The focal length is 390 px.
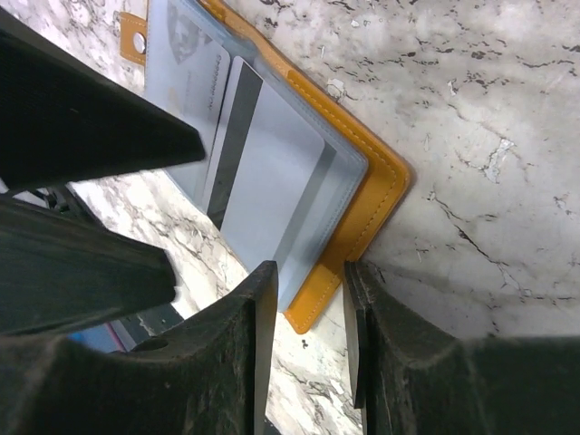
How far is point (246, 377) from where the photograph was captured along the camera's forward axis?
0.298 ft

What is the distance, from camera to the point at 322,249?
15.1cm

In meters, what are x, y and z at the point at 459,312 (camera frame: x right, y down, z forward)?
(0.054, 0.030, 0.120)

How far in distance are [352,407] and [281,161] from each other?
11.9 centimetres

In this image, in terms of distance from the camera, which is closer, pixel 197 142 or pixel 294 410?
pixel 197 142

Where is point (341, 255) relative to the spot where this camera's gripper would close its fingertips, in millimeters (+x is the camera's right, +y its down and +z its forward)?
(11, -5, -2)

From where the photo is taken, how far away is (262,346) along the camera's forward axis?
11.2 cm

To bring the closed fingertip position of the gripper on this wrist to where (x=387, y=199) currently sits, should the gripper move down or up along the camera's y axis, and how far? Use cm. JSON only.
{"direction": "up", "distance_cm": 2.5}

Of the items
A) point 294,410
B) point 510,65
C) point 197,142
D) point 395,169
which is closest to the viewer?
point 510,65

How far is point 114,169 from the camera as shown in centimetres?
15.0

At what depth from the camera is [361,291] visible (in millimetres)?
108

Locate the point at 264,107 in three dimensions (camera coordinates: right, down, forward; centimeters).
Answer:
(-0.9, -4.2, 15.1)

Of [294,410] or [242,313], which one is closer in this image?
[242,313]

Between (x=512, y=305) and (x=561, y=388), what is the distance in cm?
8.8

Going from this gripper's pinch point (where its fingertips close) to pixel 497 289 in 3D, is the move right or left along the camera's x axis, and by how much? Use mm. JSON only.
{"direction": "right", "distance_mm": 52}

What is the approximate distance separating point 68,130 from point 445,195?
12.5 centimetres

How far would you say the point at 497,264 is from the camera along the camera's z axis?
0.11m

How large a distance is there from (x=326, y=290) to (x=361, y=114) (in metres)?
0.07

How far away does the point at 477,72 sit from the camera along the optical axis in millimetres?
95

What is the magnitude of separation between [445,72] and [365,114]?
0.03 metres

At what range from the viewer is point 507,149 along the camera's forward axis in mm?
95

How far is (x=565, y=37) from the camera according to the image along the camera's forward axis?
79mm

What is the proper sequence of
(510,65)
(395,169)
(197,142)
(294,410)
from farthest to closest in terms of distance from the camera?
(294,410) → (197,142) → (395,169) → (510,65)

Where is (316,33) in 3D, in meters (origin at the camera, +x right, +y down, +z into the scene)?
(0.009, -0.062, 0.131)

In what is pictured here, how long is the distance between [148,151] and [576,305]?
142mm

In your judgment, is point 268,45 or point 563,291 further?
point 268,45

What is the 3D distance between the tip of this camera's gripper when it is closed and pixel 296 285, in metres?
0.02
